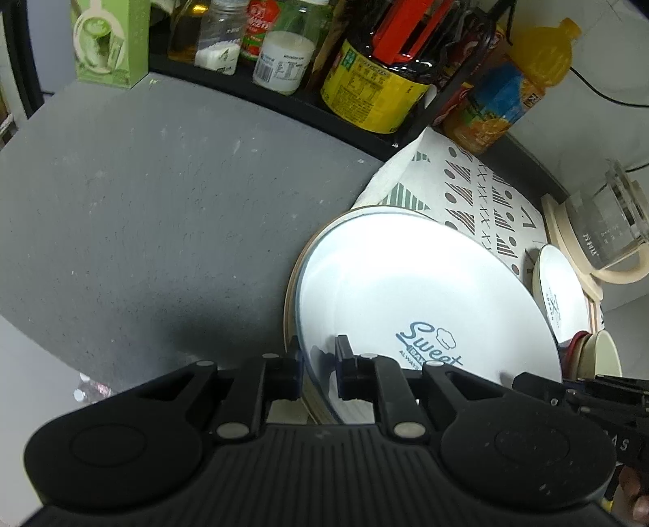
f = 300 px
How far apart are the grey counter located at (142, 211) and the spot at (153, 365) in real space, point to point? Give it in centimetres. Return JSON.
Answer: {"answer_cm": 11.9}
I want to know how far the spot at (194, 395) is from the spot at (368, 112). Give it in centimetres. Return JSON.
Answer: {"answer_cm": 28.9}
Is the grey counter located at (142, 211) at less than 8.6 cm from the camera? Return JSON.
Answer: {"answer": false}
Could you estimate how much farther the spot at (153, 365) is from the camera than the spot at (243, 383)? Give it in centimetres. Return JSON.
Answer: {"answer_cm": 8.9}
